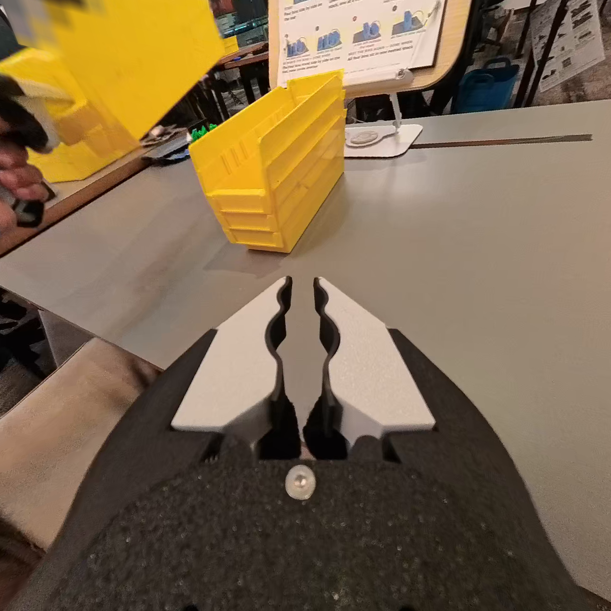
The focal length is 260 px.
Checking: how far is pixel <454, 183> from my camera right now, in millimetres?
Somewhere near 413 millimetres.

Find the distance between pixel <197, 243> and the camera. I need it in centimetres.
The depth is 46.5 centimetres.

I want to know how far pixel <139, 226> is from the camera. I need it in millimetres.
562 millimetres or so.

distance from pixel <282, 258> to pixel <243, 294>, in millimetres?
~80 millimetres

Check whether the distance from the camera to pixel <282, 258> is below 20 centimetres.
no

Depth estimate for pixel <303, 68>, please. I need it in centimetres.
48.0 centimetres from the camera.

